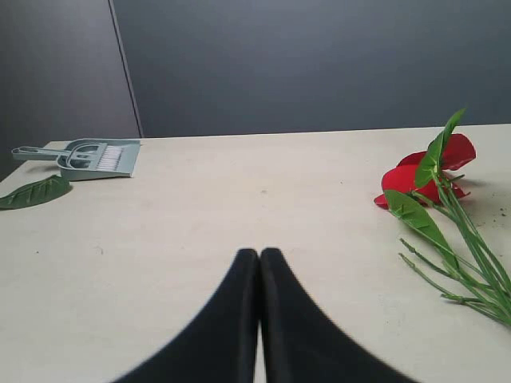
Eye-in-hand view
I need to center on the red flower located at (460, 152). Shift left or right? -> right
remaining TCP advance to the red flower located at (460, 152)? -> roughly 0.350 m
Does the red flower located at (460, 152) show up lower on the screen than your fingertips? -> no
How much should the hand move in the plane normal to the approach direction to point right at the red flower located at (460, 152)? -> right: 0.244 m, down: 0.069 m
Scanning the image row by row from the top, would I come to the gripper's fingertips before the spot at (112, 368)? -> yes
